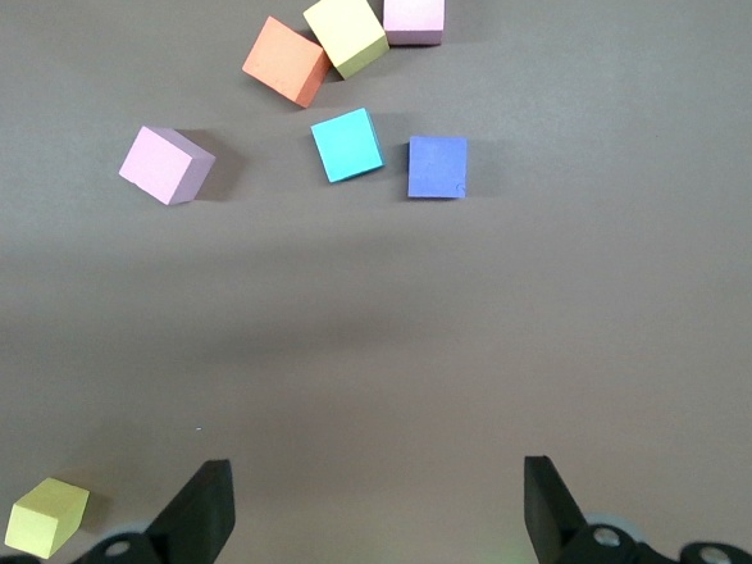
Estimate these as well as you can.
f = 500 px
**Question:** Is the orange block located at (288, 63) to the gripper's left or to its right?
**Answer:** left

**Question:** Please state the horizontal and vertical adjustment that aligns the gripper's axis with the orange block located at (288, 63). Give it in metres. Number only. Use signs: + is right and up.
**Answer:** -0.110, 0.241

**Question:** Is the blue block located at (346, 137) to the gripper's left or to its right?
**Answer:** left

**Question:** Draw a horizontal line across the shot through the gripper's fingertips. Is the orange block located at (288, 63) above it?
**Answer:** yep

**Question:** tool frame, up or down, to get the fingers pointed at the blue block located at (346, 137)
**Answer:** up

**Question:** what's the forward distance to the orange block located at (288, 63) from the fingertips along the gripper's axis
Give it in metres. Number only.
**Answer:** 0.361

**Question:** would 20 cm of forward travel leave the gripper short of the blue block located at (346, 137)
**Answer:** yep

